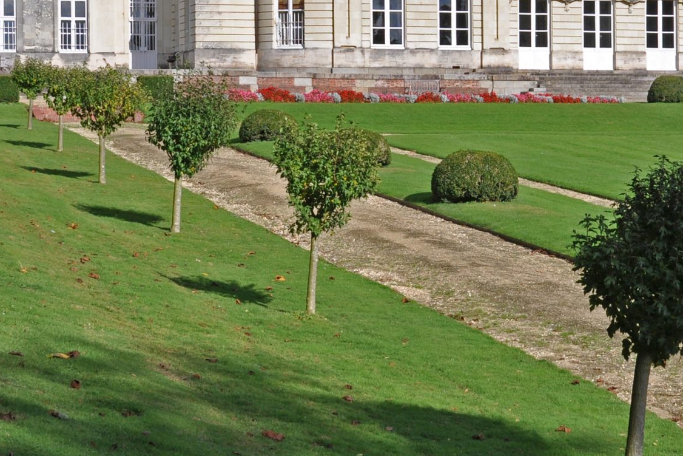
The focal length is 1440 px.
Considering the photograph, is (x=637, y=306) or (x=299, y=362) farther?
(x=299, y=362)

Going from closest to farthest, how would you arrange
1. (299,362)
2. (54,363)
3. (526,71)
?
1. (54,363)
2. (299,362)
3. (526,71)

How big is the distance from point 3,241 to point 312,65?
3357 centimetres

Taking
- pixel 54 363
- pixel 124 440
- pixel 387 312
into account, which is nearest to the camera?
pixel 124 440

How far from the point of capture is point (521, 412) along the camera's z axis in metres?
13.8

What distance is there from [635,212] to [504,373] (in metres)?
4.51

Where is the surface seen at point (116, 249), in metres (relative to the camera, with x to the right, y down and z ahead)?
(-3.11, 0.29, 20.45)

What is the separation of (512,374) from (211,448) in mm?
5725

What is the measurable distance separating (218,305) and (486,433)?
17.9 feet

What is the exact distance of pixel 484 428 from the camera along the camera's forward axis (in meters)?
12.9

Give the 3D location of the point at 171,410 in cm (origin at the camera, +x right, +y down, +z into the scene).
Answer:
(-127, 138, 1118)

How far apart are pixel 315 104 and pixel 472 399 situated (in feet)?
99.2

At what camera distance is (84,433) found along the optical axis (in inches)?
388

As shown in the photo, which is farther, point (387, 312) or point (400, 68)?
point (400, 68)

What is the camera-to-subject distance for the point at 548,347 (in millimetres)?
16930

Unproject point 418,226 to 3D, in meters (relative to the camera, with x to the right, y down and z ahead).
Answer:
(1.33, -0.02, 24.89)

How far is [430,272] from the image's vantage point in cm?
2123

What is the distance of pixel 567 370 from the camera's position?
15.9 m

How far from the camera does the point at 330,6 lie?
51.3 m

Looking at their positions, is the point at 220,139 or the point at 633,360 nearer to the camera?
the point at 633,360

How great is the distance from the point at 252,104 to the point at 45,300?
2902 cm

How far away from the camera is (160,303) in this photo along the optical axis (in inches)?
654

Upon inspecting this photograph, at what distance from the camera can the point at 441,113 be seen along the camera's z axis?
42906 millimetres
